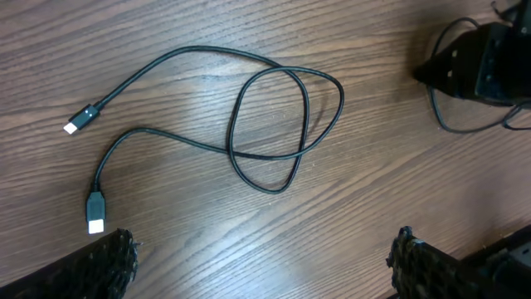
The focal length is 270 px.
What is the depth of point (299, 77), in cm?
30.0
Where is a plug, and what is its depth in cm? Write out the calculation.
Location: (96, 200)
Edges: (95, 192), (95, 232)
Size in pixels = 232 − 192 = 40 px
Real size ≈ 3.8 cm
Depth = focal length × real size / size in pixels = 270 × 3.8 / 40 = 25.6 cm
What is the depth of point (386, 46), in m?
0.327
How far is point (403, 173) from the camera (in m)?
0.367
